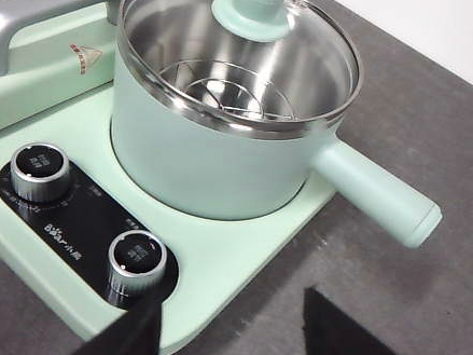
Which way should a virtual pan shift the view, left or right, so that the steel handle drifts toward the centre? left
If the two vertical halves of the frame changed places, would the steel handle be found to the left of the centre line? no
